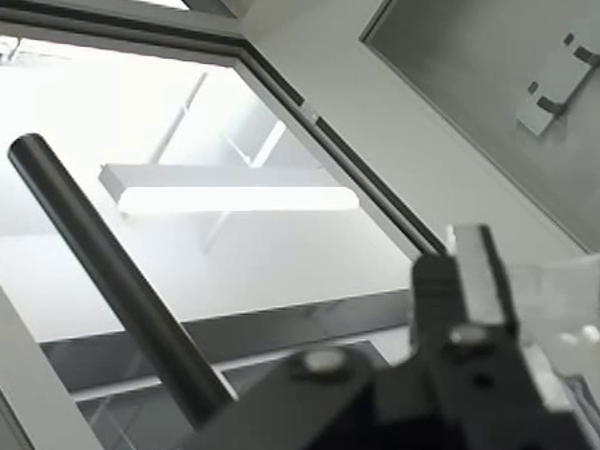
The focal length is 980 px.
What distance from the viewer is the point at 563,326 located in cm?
17.1

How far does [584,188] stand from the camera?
1.84 meters

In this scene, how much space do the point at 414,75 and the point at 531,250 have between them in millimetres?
452

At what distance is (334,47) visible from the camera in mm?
2100

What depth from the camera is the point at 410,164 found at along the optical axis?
202.1 centimetres

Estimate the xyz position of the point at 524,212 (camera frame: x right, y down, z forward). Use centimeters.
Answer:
(43.3, -2.3, 186.7)

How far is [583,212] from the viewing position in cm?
185.1

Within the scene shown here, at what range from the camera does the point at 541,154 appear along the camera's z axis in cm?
188.1

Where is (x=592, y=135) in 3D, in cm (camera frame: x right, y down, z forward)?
(55.3, -16.9, 181.2)

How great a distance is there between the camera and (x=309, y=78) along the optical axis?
84.89 inches

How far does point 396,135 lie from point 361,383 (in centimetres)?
193.7

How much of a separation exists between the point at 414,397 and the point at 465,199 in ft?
6.08

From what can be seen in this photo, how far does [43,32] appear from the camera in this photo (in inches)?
68.75

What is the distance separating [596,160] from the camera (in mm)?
1814

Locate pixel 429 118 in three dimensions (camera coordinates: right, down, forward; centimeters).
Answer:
(26.5, -21.8, 197.7)

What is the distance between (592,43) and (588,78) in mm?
66

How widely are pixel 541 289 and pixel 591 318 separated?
0.01 m
